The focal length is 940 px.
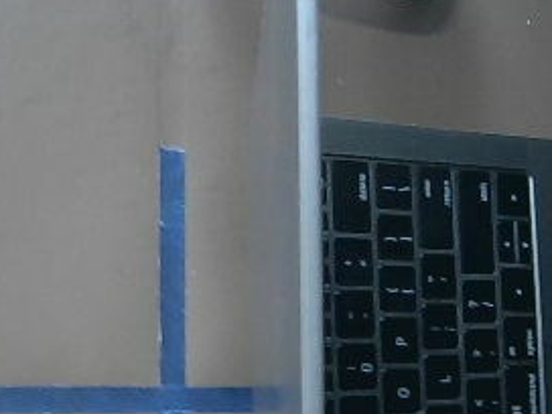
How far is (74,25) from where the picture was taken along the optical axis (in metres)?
0.345

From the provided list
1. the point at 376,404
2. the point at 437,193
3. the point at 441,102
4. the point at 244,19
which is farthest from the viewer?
the point at 441,102

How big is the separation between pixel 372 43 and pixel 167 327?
14.1cm

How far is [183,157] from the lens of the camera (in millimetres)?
351

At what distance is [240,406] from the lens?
339 mm

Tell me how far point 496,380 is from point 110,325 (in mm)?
139

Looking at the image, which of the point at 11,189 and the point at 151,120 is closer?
the point at 11,189

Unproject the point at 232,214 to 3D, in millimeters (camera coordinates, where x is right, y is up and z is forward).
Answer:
(-16, -3, 353)

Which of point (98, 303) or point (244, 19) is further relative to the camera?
point (244, 19)

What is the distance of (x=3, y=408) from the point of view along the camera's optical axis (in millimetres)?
311

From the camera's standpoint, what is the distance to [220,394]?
0.337 m

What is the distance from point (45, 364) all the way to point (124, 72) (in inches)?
4.31

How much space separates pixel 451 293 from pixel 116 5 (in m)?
0.160

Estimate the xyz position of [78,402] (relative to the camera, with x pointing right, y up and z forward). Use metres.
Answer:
(-0.069, -0.068, 0.320)

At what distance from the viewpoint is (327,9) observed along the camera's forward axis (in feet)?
1.254

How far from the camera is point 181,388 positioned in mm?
333

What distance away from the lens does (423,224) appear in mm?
339

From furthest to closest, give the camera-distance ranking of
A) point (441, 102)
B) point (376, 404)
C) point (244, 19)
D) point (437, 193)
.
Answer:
point (441, 102)
point (244, 19)
point (437, 193)
point (376, 404)

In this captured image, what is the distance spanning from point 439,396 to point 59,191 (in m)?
0.151

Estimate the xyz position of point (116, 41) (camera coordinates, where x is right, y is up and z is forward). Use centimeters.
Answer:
(-5.8, 5.9, 35.0)

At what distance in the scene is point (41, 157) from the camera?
332 mm

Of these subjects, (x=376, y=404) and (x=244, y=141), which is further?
(x=244, y=141)
